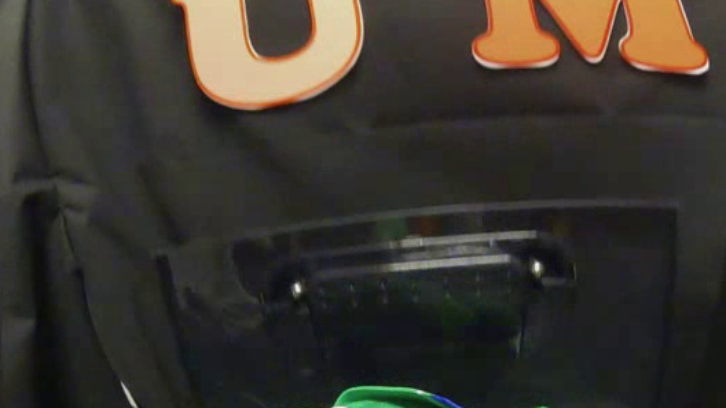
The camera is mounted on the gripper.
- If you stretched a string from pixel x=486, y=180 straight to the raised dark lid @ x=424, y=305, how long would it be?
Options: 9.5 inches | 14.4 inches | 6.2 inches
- 14.4 inches
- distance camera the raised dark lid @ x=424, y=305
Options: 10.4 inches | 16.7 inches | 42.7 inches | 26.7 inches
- 10.4 inches
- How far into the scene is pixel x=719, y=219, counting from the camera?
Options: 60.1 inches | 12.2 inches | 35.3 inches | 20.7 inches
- 20.7 inches
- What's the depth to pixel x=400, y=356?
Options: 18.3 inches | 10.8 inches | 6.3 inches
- 10.8 inches
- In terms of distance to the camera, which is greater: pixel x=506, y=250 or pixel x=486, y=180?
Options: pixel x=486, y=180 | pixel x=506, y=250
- pixel x=486, y=180
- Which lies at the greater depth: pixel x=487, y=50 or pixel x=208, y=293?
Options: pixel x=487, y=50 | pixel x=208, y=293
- pixel x=487, y=50
